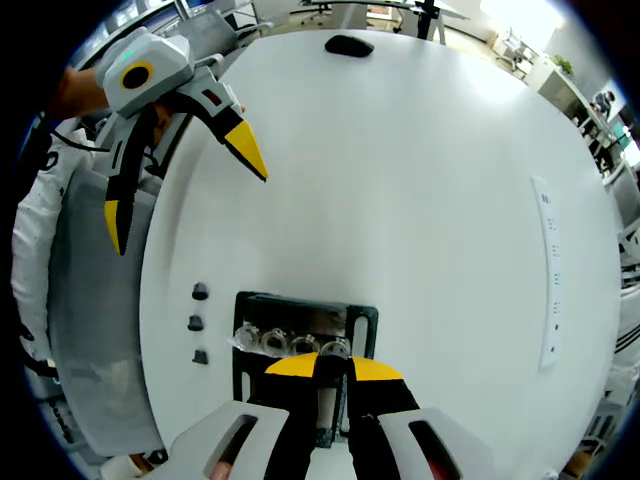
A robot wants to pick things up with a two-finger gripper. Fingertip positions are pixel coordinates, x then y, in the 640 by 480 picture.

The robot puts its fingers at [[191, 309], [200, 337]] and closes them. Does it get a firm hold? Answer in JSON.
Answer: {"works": true}

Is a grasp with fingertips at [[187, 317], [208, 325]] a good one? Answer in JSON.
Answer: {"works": true}

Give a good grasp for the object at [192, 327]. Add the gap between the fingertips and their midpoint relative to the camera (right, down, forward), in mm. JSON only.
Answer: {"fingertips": [[189, 303], [205, 342]], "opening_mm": 47, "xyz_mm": [-146, 75, 191]}

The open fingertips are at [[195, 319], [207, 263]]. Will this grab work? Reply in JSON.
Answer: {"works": false, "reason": "blocked"}

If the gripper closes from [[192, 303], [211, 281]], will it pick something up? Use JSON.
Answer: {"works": true}

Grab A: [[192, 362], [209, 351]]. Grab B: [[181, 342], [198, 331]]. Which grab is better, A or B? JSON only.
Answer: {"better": "A", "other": "misses"}

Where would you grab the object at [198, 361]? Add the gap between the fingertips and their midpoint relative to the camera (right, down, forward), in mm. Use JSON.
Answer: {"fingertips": [[182, 353], [223, 366]], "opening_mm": 60, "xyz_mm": [-143, 117, 183]}

